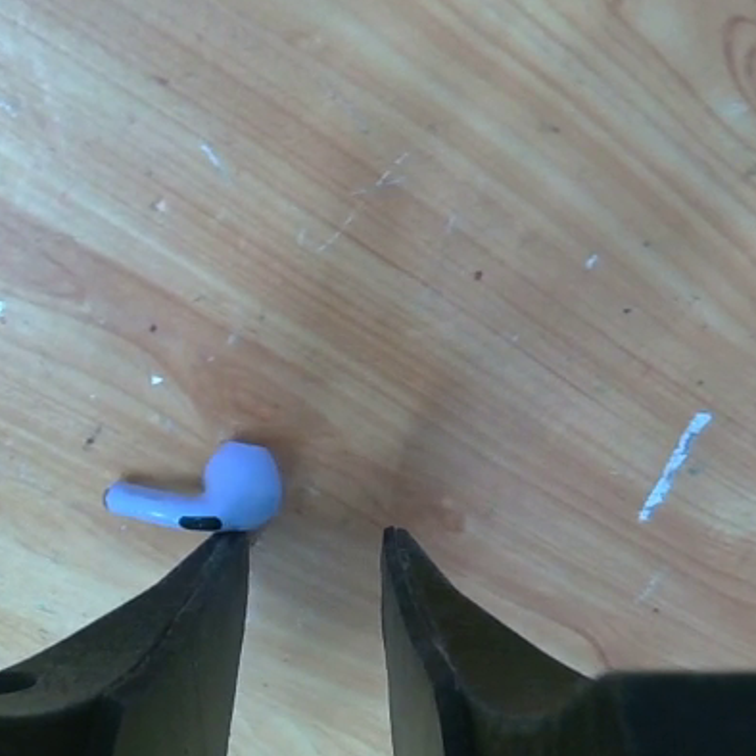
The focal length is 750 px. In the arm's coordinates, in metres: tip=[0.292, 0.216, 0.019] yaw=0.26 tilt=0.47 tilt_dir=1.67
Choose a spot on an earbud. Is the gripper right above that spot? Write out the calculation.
Earbud: pixel (242, 497)
Spot straight below the gripper: (312, 536)
Gap right in the image ~ -0.013 m
Gap up in the image ~ 0.013 m
Image right, in the arm's axes = (cos(yaw), sin(yaw)) = (cos(0.26), sin(0.26)) = (0.966, 0.257)
Image up, in the arm's axes = (-sin(yaw), cos(yaw)) = (-0.257, 0.966)
Move = gap right * image right + gap up * image up = -0.013 * (0.966, 0.257) + 0.013 * (-0.257, 0.966) = (-0.016, 0.009) m
New position = tip + move = (0.292, 0.216) + (-0.016, 0.009) = (0.276, 0.225) m
Length of the move = sqrt((-0.016)**2 + 0.009**2) = 0.018 m
Lined up (within 0.02 m)? 0.018 < 0.02, so yes
